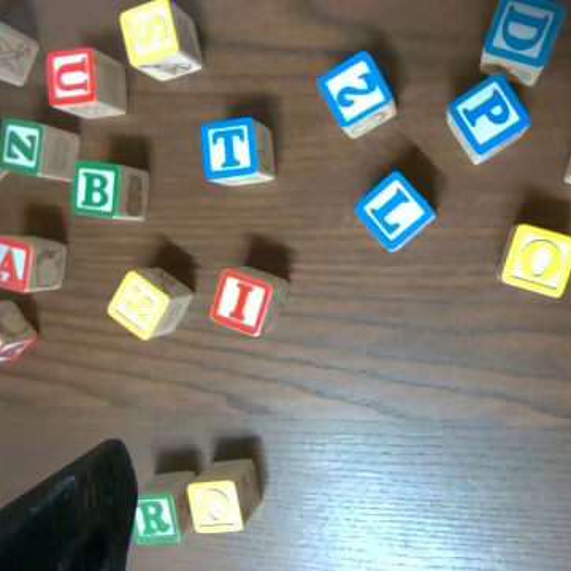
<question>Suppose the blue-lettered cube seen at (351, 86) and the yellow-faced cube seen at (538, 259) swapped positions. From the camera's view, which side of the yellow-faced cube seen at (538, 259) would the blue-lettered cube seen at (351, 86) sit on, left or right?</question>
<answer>right</answer>
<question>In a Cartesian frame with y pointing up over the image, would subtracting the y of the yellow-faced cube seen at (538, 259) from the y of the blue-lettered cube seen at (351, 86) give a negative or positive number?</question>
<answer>positive</answer>
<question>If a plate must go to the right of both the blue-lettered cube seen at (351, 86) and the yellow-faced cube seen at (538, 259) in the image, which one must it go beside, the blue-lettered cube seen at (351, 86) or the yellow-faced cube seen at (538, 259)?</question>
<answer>the yellow-faced cube</answer>
